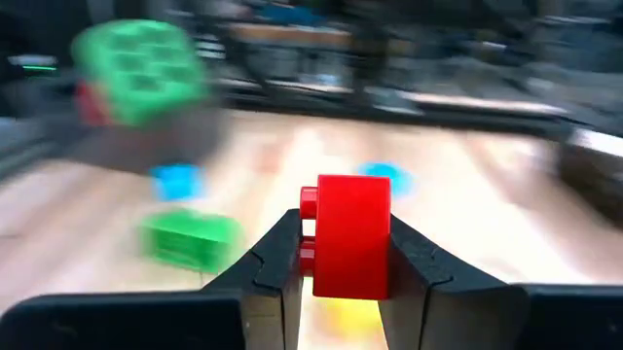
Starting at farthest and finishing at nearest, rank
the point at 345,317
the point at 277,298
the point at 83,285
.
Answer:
the point at 83,285
the point at 345,317
the point at 277,298

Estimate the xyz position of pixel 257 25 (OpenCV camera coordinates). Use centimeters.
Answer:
(-24.4, -67.9, 146.1)

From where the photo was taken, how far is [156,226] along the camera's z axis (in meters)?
0.234

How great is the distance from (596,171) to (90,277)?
46.4 centimetres

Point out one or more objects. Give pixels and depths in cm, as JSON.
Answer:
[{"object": "red brick", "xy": [348, 236], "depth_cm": 8.5}]

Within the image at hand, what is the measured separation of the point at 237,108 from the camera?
1.753 ft

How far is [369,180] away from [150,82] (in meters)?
0.265

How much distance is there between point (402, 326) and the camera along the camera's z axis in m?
0.073

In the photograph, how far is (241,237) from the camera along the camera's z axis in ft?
0.893

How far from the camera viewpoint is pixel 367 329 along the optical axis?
0.198m

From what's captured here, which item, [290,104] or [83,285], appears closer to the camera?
[83,285]

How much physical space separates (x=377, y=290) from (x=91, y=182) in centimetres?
35.2

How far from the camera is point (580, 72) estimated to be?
3946 mm

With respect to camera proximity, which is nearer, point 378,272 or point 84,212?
point 378,272

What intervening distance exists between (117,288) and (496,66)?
4.720 meters

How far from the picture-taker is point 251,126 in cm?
48.5

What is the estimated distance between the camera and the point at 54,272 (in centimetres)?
23.0

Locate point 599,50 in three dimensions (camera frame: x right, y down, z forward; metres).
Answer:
(3.526, -1.488, 3.825)
